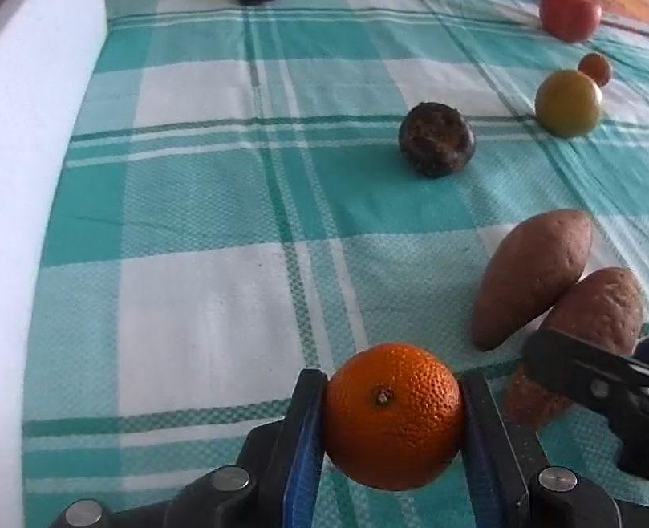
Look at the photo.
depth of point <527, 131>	12.2 in
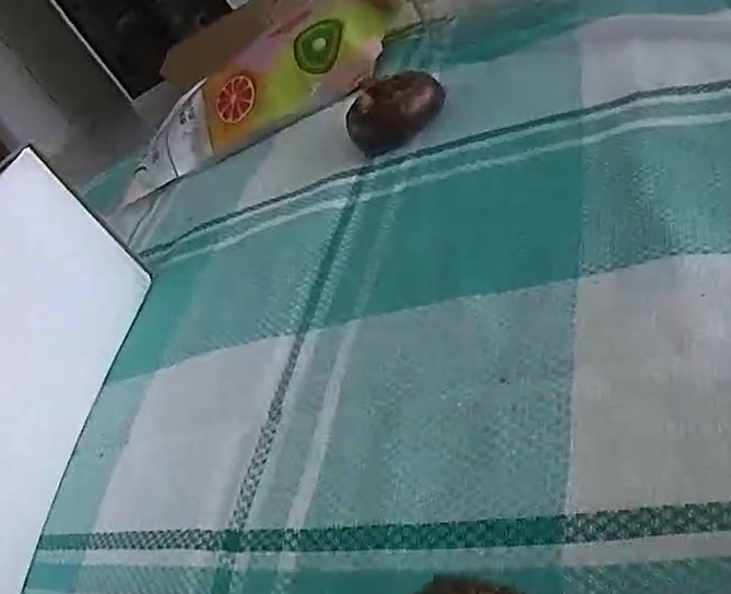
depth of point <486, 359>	7.2 in
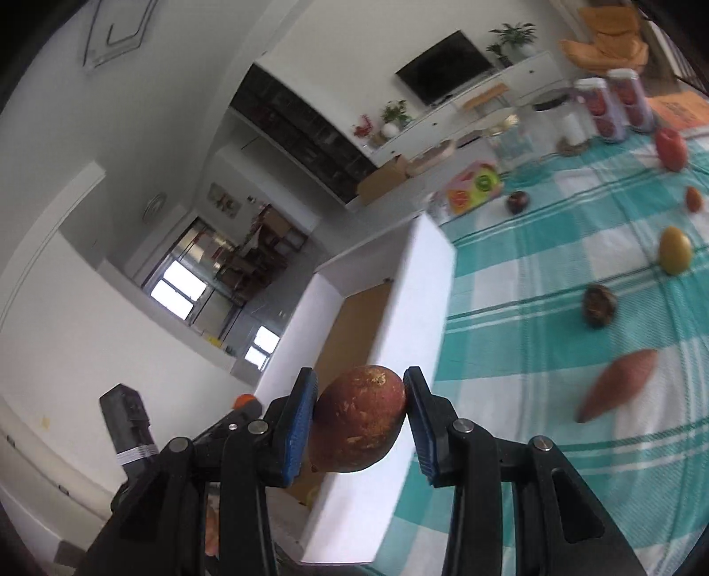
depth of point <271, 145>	147.0 in
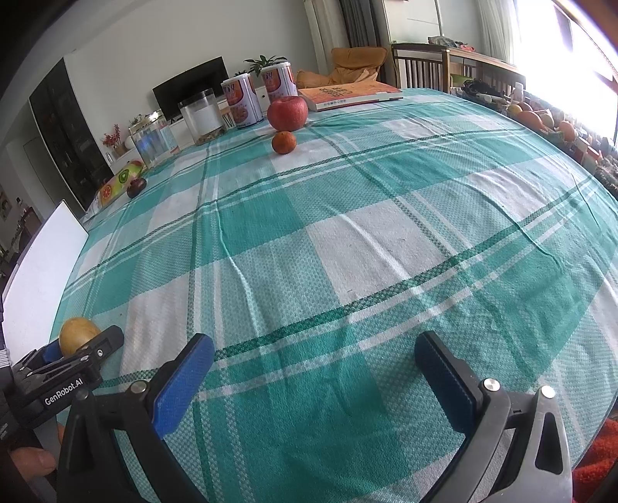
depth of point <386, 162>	8.9 in
